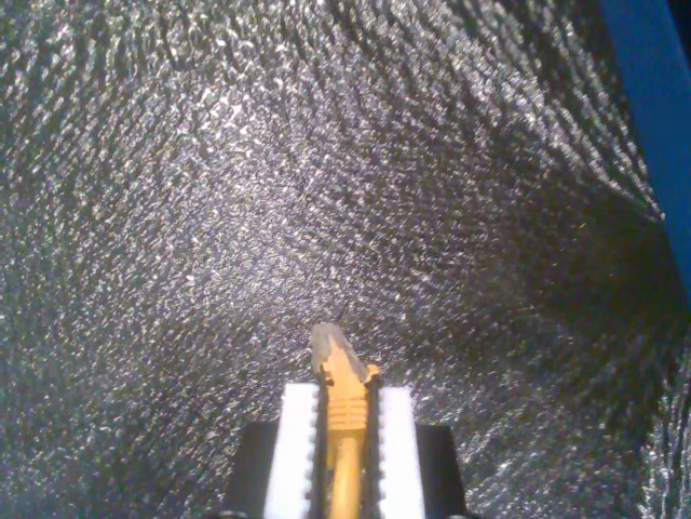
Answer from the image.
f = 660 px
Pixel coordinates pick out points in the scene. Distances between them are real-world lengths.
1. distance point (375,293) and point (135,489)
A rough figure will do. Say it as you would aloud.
fifteen centimetres
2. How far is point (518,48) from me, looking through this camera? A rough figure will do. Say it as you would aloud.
thirty-nine centimetres
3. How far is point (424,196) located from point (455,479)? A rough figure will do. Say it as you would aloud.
nineteen centimetres
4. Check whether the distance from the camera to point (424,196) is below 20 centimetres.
no
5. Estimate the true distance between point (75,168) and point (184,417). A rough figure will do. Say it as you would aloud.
fourteen centimetres
